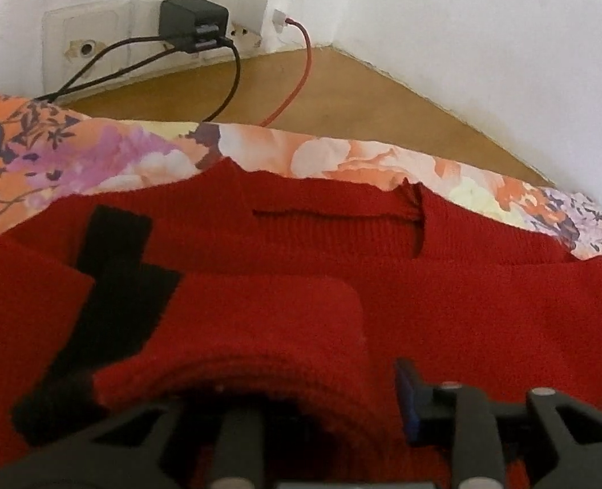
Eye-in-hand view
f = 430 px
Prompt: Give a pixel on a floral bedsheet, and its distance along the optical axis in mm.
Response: (7, 164), 249 mm

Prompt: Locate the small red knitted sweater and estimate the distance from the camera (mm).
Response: (465, 299), 248 mm

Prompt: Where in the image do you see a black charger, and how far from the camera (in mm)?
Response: (194, 23), 326 mm

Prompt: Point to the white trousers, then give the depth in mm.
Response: I can't find the white trousers in this picture.

